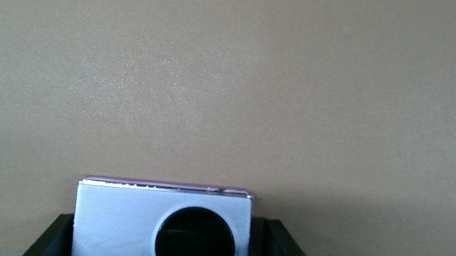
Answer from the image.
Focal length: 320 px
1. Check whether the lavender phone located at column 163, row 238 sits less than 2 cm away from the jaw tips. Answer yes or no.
No.
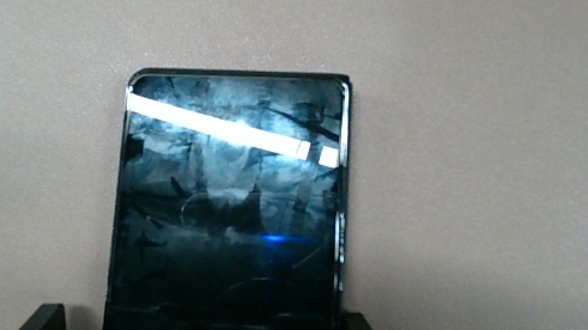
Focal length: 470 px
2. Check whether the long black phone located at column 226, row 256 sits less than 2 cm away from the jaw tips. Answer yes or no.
No.
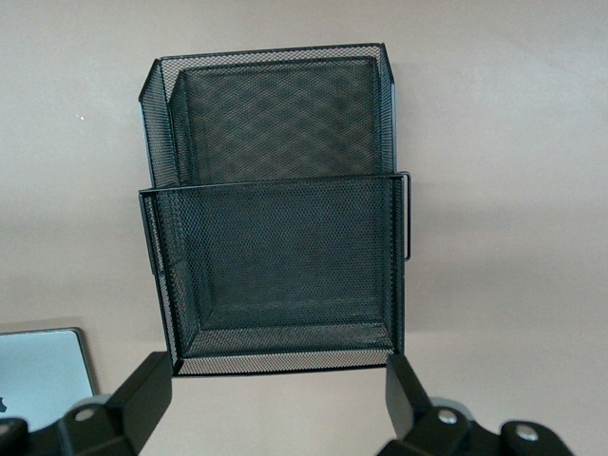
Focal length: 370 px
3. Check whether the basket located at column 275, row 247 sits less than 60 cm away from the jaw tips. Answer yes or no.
Yes.
